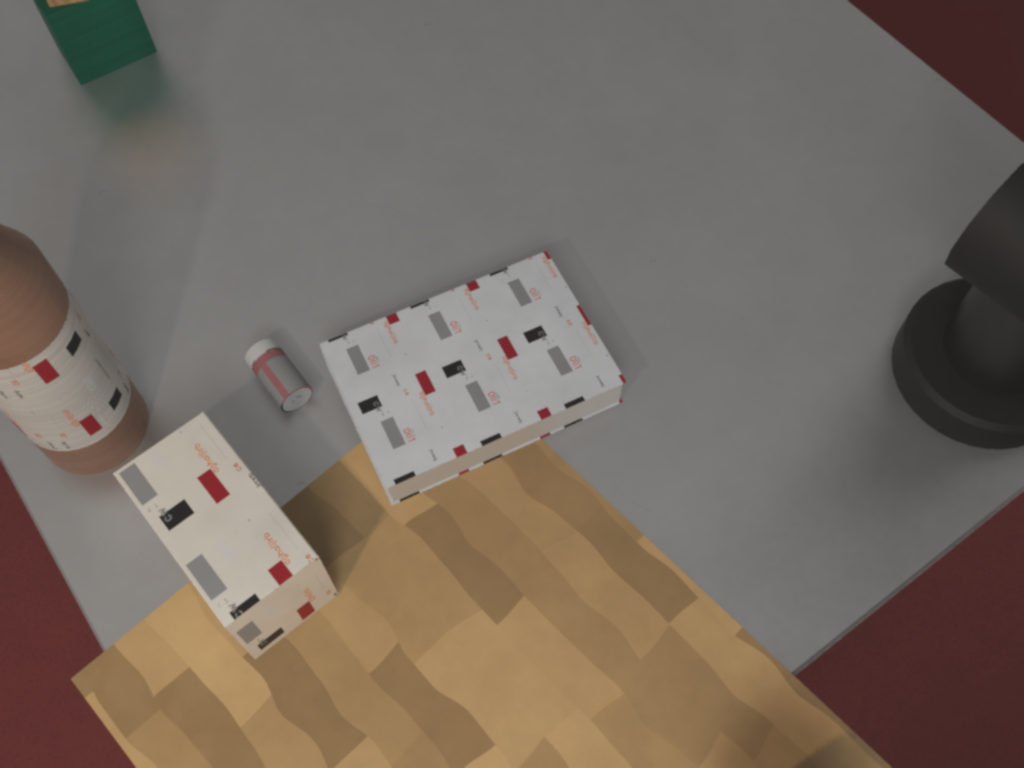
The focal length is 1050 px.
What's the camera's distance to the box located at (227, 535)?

Depth: 62.9 cm.

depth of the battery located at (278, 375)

Roughly 74.1 cm from the viewpoint.

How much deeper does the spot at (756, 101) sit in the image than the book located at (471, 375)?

15.8 cm more distance.

